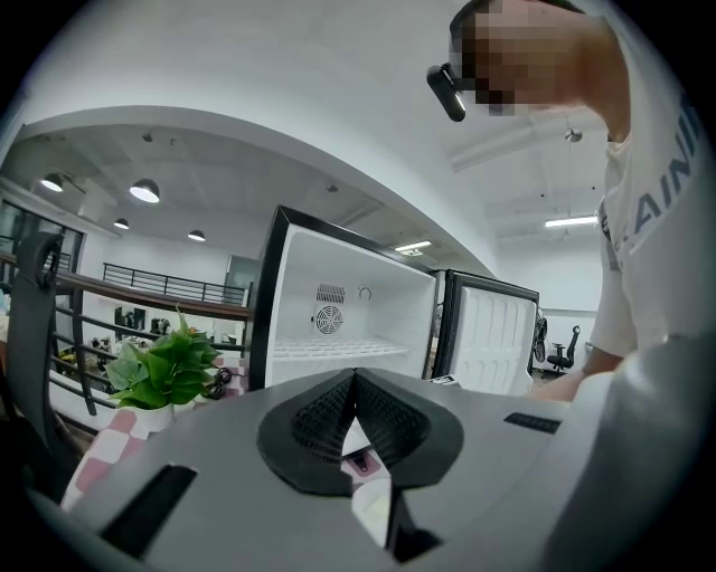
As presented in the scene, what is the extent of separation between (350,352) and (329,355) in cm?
5.7

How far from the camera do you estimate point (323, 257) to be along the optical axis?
0.32 m

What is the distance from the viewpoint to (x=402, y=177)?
151.4cm

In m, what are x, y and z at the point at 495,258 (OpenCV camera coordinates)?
(3.410, -0.685, 3.390)

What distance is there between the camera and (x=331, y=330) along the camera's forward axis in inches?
18.57

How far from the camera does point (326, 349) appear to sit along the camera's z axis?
1.116ft

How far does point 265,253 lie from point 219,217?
481.0cm

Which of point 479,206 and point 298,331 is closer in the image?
point 298,331

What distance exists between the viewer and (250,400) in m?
0.06

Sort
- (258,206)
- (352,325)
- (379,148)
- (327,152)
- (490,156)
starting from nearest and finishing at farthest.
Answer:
(352,325) → (327,152) → (379,148) → (490,156) → (258,206)

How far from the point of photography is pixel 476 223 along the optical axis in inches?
105.18

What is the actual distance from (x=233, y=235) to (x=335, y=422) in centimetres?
495.8

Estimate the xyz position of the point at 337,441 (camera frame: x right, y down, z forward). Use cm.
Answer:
(-1.1, 9.5, 8.1)

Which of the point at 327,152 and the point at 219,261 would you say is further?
the point at 219,261

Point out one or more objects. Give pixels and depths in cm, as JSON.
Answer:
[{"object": "fridge", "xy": [347, 314], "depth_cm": 51.2}]

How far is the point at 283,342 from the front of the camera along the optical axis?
33.7 centimetres

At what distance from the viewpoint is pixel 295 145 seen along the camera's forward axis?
38.34 inches

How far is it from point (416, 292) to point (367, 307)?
0.18 m
